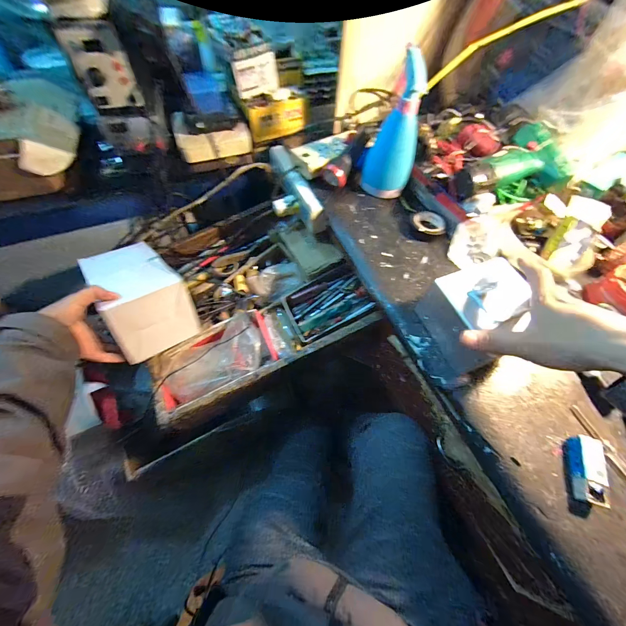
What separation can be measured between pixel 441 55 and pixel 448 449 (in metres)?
0.795

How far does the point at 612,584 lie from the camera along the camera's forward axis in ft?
0.898

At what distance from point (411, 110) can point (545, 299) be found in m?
0.358

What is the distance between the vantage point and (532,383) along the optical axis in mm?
371

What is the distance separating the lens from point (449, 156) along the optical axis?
0.514 m

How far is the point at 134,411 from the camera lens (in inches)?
28.64

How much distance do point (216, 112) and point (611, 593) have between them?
0.887m

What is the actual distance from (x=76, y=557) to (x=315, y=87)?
111.8 cm

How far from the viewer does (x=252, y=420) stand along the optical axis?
0.860 metres

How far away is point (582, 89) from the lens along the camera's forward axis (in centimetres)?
46.6

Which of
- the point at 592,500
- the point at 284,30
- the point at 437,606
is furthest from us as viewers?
the point at 284,30

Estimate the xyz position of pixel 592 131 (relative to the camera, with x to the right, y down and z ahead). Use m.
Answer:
(0.446, -0.289, 0.452)

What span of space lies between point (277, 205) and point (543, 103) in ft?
1.589

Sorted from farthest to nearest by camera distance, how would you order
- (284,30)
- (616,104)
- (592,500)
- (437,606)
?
1. (284,30)
2. (616,104)
3. (437,606)
4. (592,500)

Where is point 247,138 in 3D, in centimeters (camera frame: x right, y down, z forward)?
(-13.6, -36.3, 59.0)

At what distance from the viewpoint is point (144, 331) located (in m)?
0.478

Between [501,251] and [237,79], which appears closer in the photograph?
[501,251]

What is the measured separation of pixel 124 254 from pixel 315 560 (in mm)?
632

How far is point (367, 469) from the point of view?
18.60 inches

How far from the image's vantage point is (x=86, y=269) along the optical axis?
0.502 m

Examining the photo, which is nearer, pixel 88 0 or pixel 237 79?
pixel 88 0

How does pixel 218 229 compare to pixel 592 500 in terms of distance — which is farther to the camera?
pixel 218 229

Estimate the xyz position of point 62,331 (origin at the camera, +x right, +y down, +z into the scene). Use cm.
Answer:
(-33.1, 2.4, 37.4)
